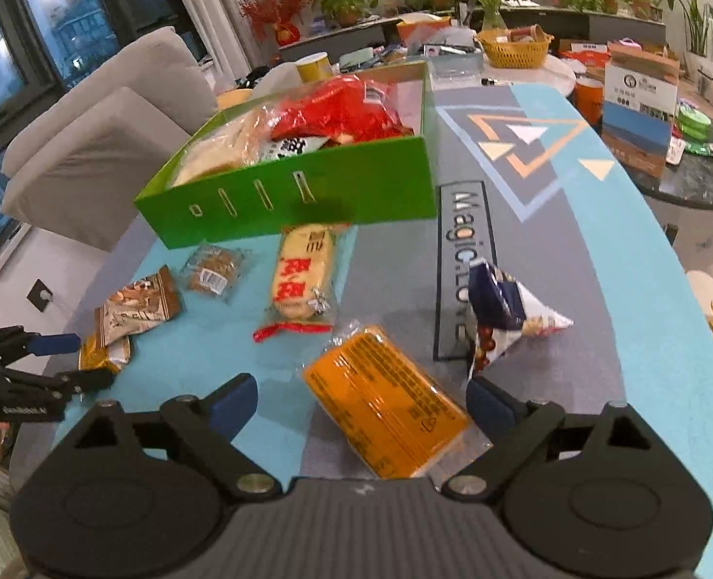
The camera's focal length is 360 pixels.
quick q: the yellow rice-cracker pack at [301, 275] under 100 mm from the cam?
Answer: No.
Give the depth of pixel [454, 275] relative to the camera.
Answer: Approx. 217 mm.
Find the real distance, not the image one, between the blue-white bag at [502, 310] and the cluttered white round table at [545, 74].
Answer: Approx. 801 mm.
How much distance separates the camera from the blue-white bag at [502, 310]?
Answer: Approx. 148 mm.
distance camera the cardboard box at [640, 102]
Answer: Approx. 394 mm.
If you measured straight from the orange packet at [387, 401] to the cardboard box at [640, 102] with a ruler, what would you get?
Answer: Approx. 632 mm.
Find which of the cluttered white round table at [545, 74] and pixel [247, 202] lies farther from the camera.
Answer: The cluttered white round table at [545, 74].
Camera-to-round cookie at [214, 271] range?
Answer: Approx. 254 mm.
